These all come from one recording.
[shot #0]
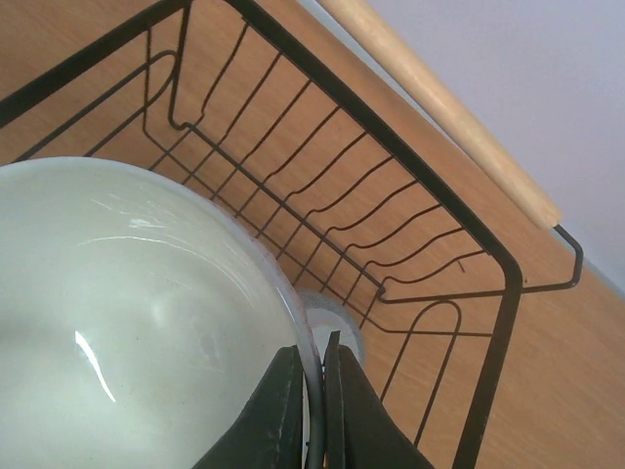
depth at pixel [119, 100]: 338 millimeters
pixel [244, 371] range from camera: 130 millimeters
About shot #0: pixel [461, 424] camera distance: 423 millimeters
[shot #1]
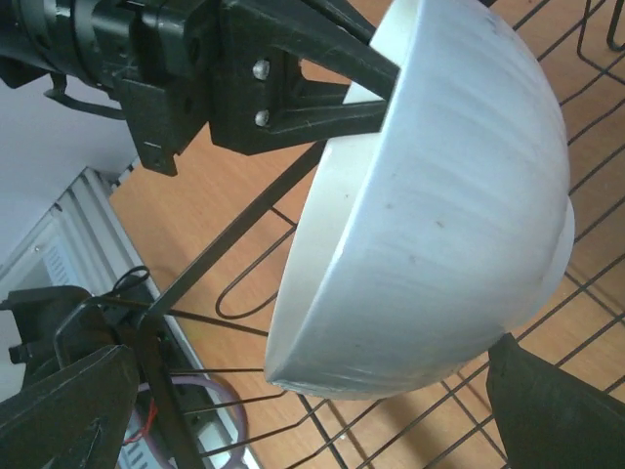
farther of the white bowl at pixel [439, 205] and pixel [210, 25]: pixel [210, 25]
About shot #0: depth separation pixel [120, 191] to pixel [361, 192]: 333 millimeters
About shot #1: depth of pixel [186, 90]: 134 millimeters
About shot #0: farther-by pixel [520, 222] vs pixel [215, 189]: 204 millimeters
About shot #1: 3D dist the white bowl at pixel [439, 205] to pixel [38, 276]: 622 millimeters
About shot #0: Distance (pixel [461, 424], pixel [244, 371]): 387 millimeters
